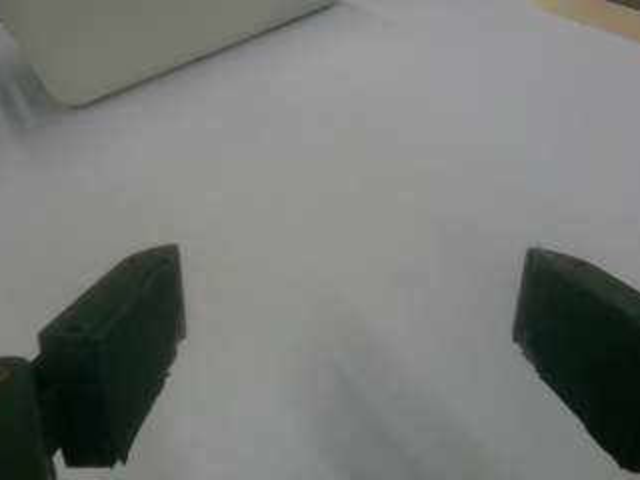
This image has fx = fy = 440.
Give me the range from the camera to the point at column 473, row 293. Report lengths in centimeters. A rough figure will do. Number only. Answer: 20
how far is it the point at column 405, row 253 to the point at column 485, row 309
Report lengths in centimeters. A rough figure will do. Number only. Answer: 4
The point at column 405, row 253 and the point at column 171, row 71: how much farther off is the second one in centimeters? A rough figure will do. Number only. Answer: 12
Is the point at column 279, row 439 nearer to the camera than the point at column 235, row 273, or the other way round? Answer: point at column 279, row 439
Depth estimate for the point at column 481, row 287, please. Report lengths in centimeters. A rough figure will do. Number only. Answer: 20
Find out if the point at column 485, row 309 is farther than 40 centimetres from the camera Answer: nope
